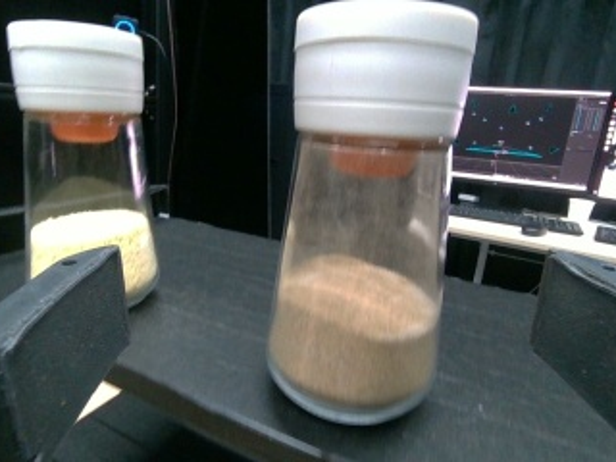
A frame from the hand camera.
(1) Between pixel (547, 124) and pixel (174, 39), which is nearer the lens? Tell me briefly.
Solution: Going with pixel (174, 39).
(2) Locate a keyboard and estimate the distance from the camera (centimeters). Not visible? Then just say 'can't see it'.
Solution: (516, 220), 148.1cm
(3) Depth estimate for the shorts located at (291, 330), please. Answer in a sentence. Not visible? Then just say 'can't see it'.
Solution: can't see it
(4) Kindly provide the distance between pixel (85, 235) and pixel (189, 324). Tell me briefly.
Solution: Approximately 6.3cm.
